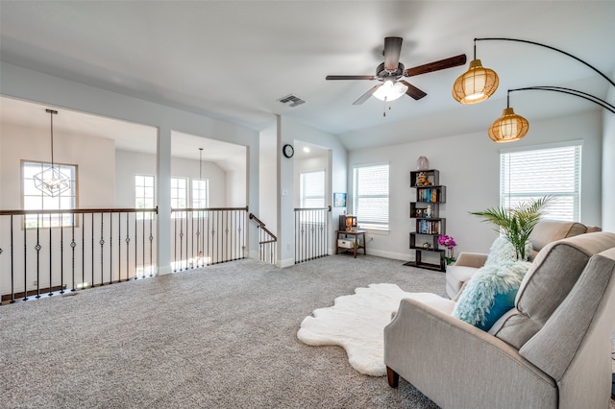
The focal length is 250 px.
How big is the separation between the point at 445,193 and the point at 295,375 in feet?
13.6

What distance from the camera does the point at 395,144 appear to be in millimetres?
5203

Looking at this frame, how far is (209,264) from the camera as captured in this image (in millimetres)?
4520

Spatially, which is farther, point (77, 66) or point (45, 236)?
point (45, 236)

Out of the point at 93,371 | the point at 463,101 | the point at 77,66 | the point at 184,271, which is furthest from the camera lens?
the point at 184,271

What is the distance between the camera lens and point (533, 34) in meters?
2.22

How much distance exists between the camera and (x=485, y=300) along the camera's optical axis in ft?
3.91

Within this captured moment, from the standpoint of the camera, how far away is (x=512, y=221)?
2.21 metres

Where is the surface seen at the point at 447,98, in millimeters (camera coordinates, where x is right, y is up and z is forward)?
(1994, 1514, 3609)

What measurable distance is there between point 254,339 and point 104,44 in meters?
3.09

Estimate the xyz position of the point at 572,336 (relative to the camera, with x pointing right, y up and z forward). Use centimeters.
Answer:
(94, -47, 90)

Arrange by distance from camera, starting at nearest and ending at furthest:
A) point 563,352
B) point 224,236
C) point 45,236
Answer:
point 563,352
point 45,236
point 224,236

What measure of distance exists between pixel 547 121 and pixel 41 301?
22.7 ft

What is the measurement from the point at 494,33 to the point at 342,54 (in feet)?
4.36

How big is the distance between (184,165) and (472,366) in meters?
8.30

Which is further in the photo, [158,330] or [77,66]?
[77,66]

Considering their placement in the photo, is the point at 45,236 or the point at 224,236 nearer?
the point at 45,236

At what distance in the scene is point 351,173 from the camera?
591cm

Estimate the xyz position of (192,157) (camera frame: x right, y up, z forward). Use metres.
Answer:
(-3.55, 1.44, 7.82)

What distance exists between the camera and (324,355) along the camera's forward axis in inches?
74.4

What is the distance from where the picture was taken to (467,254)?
9.89ft

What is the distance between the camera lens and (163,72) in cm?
297

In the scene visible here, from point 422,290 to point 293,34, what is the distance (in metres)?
3.29
